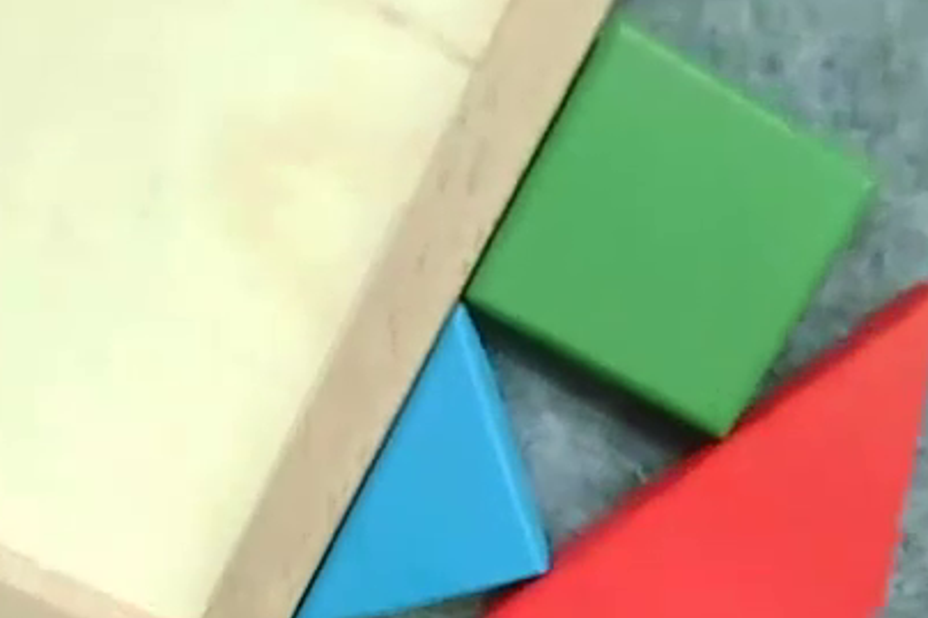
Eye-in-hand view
The green square near 674,226 is how far from the red triangle near 747,598 (mm)? -> 46 mm.
How wide should I open the fingers to get around the green square near 674,226 (mm)? -> 35 mm.
What's the range from the camera to the light blue triangle near 426,506 (mm)? -> 126 mm.
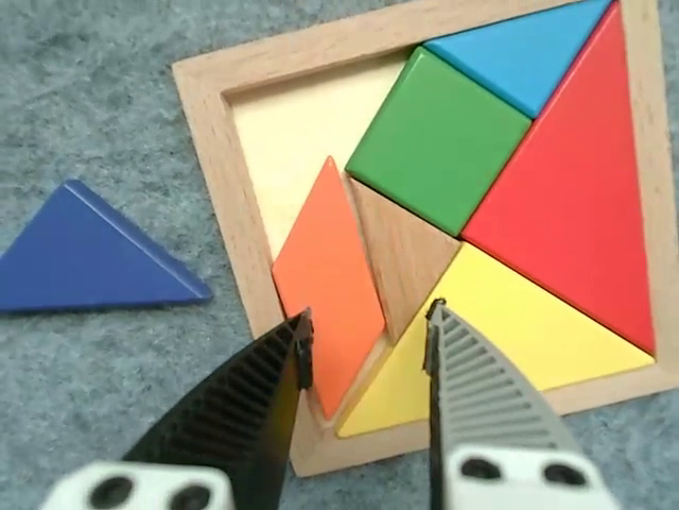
The red triangle near 573,222 is how far from the dark blue triangle near 90,256 (mm)? -> 129 mm.
What's the range from the camera to the square wooden tray near 202,137 (mm)? -> 123 mm.
